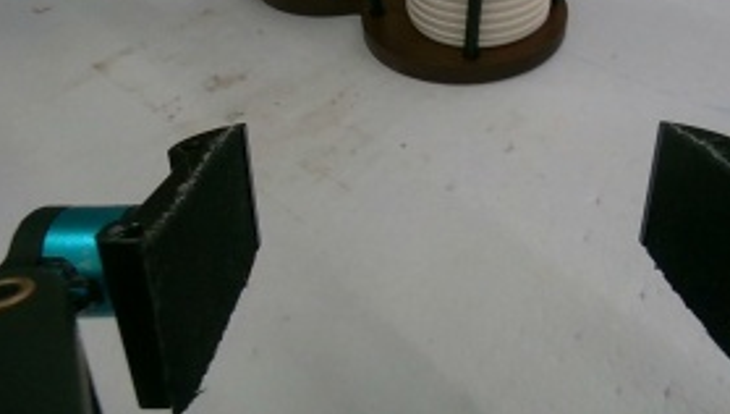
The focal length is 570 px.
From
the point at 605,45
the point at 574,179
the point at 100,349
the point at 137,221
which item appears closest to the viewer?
the point at 137,221

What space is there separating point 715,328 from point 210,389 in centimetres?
14.1

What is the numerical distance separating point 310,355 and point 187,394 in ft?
0.33

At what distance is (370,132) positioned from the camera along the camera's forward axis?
25.1 cm

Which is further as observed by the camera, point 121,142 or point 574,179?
point 121,142

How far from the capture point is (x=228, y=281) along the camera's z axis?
9.9cm

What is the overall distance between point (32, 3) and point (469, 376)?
365 mm

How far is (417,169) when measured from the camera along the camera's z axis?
0.23 m

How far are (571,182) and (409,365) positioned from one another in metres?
0.10

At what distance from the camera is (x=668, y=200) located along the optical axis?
3.91 inches

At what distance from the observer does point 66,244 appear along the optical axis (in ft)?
0.27

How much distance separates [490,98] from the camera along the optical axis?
257 mm

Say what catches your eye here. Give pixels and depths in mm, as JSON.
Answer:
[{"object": "holder", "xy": [467, 43], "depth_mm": 256}]

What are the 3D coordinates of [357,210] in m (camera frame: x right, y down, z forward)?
(-0.003, 0.001, 0.220)

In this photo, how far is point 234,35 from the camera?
12.61 inches

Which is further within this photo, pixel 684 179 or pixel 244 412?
pixel 244 412

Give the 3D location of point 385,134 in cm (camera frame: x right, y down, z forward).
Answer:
(1.0, -3.1, 24.8)

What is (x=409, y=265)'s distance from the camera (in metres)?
0.20
